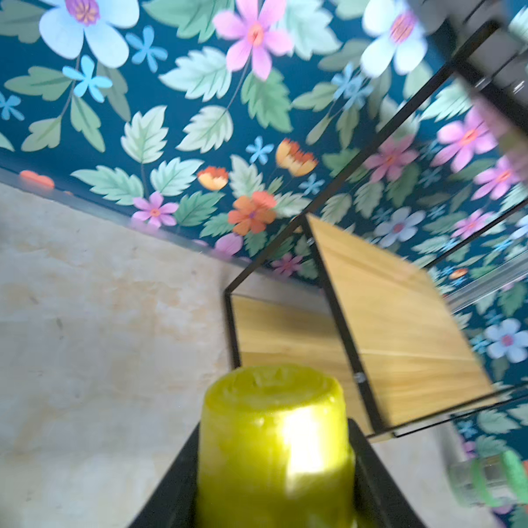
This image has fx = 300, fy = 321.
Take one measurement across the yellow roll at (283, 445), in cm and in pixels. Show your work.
True size ≈ 3.8 cm
Edges: (199, 445), (350, 445)
Size in pixels = 350 - 199 = 151 px
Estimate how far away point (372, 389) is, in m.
0.220
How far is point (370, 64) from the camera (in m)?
0.326
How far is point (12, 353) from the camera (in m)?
0.241
